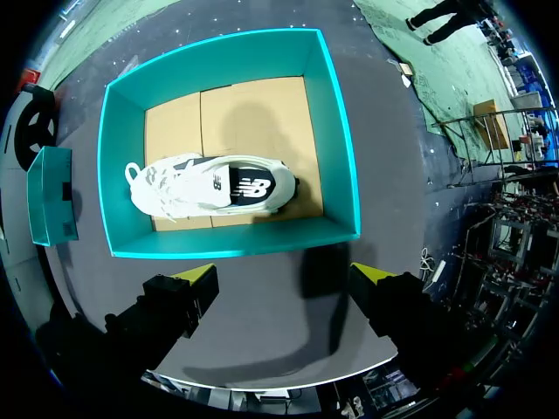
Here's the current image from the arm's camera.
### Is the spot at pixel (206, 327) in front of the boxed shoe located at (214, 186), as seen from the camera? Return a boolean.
false

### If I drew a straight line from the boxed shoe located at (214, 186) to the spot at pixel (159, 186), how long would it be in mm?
97 millimeters

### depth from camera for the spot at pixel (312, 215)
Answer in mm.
339 millimeters

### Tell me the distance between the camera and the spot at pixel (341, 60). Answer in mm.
320 millimeters

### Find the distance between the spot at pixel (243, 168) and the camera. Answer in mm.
278 millimeters

